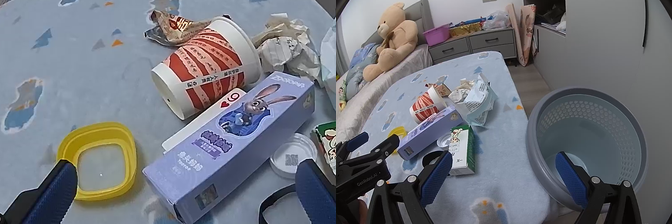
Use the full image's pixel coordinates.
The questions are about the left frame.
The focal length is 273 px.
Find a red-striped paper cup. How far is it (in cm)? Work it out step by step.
Location: (207, 69)
Edge pixels: (189, 37), (221, 96)
Apparent size = √((221 - 189)² + (96 - 37)²) = 67 px
True size ≈ 5.9 cm
Distance from the camera = focal length × true size / apparent size = 273 × 5.9 / 67 = 24.0 cm
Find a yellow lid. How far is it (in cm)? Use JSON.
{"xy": [99, 160], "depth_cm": 22.8}
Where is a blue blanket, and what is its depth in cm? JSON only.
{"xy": [52, 67], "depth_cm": 33.1}
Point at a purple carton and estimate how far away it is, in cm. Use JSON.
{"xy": [229, 146], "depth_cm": 18.1}
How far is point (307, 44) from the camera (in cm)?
27.2
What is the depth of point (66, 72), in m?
0.320
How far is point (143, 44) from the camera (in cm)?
34.2
